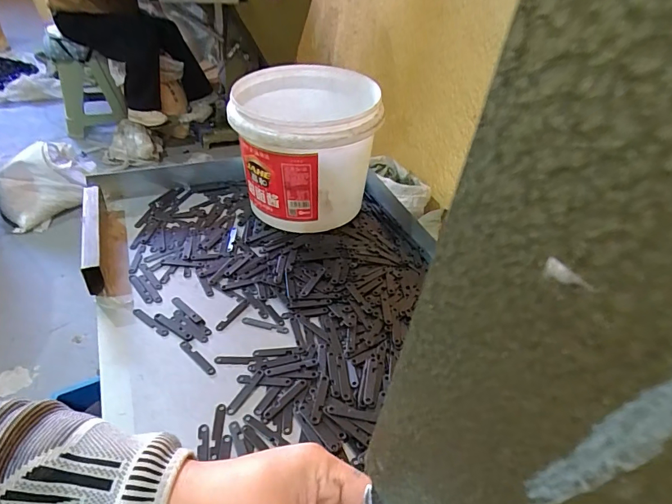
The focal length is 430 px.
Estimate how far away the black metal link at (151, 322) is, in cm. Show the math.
Endpoints: (134, 309), (167, 336)
Actual size ≈ 4.5 cm
Apparent size = √((167 − 134)² + (336 − 309)²) = 43 px
Distance = focal length × actual size / apparent size = 430 × 4.5 / 43 = 45.0 cm
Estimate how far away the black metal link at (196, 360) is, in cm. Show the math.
Endpoints: (181, 342), (214, 374)
Actual size ≈ 4.6 cm
Apparent size = √((214 − 181)² + (374 − 342)²) = 46 px
Distance = focal length × actual size / apparent size = 430 × 4.6 / 46 = 43.0 cm
